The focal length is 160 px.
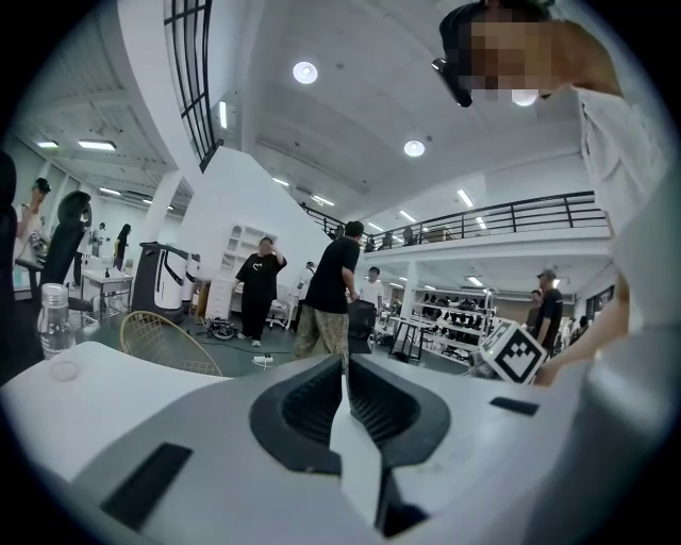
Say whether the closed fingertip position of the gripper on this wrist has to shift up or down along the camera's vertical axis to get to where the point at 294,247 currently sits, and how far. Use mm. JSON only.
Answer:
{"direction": "up", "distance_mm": 654}

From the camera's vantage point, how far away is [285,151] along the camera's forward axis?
5.128 m

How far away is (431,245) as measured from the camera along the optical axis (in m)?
3.855

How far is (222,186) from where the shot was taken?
275.2 cm

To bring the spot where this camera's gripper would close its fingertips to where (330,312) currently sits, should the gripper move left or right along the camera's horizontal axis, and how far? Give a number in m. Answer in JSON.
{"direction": "left", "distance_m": 0.119}

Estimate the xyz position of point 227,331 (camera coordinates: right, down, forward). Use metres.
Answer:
(-1.682, 0.850, 1.951)

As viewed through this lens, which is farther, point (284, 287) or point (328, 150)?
point (328, 150)

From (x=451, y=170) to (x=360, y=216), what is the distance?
14.848ft

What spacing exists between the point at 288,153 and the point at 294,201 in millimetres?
3442

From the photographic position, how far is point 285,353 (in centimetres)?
204.8

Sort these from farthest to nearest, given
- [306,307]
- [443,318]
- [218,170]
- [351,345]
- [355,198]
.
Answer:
[355,198]
[443,318]
[218,170]
[351,345]
[306,307]

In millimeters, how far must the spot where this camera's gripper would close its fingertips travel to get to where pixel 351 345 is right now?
1876

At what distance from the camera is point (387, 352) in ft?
10.070

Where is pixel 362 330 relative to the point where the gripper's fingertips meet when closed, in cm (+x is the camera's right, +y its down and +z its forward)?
(25.0, 71.7, 195.7)

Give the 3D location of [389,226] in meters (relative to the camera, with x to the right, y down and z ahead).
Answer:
(2.596, -2.609, 8.475)

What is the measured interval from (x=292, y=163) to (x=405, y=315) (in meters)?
7.221

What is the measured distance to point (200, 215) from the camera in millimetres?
2542

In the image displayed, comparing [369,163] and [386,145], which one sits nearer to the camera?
[386,145]

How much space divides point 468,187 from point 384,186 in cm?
316.9

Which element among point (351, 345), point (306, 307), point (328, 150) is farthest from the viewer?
point (328, 150)

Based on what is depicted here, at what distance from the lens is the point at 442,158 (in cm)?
382.2

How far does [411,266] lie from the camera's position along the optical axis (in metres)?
4.446

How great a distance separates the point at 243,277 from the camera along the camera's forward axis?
2216mm

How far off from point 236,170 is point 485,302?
638.2cm

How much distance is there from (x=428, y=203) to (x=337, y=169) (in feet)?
12.949

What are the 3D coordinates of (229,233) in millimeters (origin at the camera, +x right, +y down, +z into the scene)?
(-2335, -814, 2833)

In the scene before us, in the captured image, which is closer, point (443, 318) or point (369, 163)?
point (443, 318)
